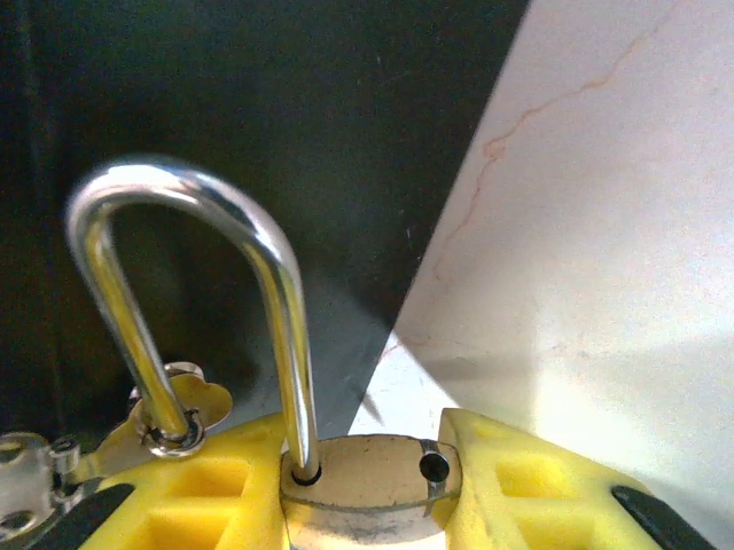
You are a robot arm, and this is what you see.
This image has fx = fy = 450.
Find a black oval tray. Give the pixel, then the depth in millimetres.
not in this picture
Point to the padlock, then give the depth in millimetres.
(367, 490), 73 mm
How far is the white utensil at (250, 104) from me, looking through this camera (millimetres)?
not found
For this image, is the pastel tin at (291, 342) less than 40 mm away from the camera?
not in frame
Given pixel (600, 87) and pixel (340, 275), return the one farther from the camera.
pixel (340, 275)
